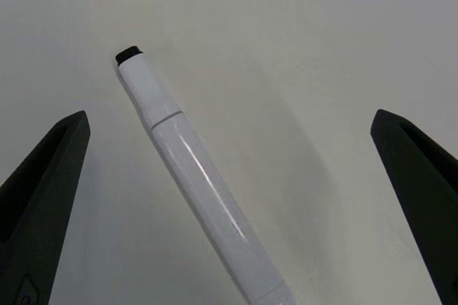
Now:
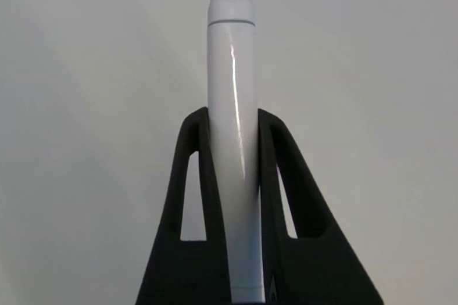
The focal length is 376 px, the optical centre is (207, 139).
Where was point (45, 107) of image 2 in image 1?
[156, 36]
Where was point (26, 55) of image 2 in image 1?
out of view
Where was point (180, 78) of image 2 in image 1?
[317, 12]
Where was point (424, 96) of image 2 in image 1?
out of view
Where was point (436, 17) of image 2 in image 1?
out of view
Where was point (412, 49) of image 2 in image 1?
out of view
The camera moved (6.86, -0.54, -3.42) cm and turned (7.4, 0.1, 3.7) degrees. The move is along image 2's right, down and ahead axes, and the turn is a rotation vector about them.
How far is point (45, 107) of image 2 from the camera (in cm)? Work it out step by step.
In image 1: (156, 36)
Lens distortion: small
With the camera's turn undone = (156, 36) rotated by (-7.4, -0.1, -3.7) degrees = (152, 90)
Disparity in x = 152 - 45 = 107 px
Pixels from centre = 152 - 207 = -55 px
Depth = (focal length × move right - pixels from centre × move ahead) / disparity = (376 × 6.86 - (-55) × (-3.42)) / 107 = (2579.36 - 188.1) / 107 = 2391.26 / 107 = 22.3 cm
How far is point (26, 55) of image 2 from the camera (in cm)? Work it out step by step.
In image 1: out of view, so can't triangulate
Depth ≈ 23.1 cm
